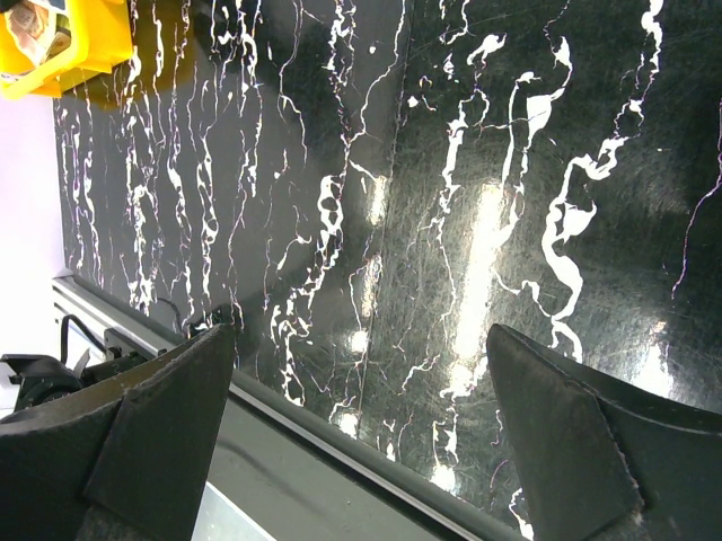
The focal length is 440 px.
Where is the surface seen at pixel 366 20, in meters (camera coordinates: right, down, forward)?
(0.000, -0.170, 0.292)

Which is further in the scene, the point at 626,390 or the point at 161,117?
the point at 161,117

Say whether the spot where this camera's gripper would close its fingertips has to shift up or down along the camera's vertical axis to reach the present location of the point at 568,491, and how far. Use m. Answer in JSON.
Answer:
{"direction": "down", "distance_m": 0.026}

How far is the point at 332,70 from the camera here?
315 mm

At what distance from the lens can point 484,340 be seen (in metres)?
0.275

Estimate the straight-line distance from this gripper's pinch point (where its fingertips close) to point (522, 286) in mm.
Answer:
142

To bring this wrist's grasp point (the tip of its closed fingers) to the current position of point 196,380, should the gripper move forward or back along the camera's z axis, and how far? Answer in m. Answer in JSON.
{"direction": "back", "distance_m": 0.035}

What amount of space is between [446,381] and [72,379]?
1.312 ft

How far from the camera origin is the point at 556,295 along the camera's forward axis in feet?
0.803

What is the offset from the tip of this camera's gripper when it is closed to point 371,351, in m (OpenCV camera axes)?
(0.006, 0.038, 0.183)

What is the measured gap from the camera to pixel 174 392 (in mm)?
101

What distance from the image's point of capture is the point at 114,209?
0.554 meters

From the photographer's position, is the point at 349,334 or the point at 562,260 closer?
the point at 562,260

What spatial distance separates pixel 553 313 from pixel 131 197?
486 mm

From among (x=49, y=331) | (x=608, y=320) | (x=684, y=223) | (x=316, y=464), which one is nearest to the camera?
(x=684, y=223)

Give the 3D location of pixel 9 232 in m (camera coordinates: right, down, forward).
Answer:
(-0.540, -0.065, 0.663)

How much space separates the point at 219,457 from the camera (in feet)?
1.580

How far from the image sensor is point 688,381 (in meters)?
0.213

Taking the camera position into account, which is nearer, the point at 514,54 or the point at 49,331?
the point at 514,54

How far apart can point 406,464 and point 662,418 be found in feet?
0.943

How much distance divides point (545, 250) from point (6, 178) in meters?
0.751

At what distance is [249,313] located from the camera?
1.366ft

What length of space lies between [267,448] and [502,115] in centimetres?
35.9

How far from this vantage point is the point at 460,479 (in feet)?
0.989

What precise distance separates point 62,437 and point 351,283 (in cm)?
27.3

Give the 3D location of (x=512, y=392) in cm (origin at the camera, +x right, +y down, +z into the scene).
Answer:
(4.1, 3.3, 12.4)

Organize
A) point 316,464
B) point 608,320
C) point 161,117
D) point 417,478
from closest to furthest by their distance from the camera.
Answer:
point 608,320 < point 417,478 < point 316,464 < point 161,117
